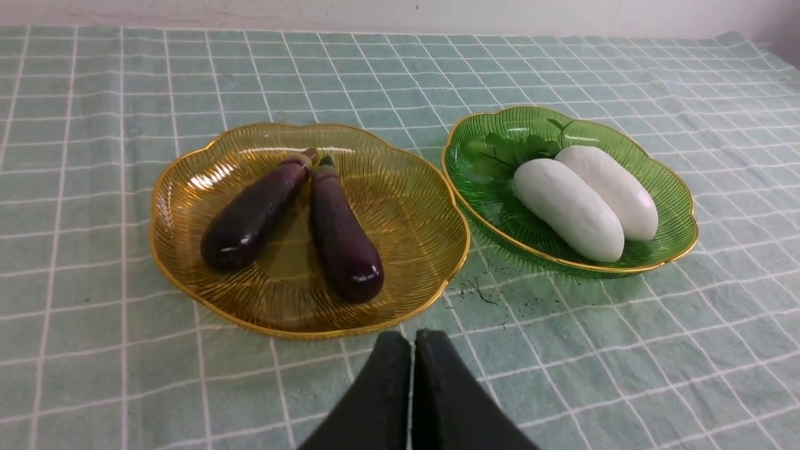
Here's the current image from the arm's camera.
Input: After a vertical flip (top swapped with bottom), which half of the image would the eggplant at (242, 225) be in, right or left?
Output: left
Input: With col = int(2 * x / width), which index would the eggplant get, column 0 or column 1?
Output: column 0
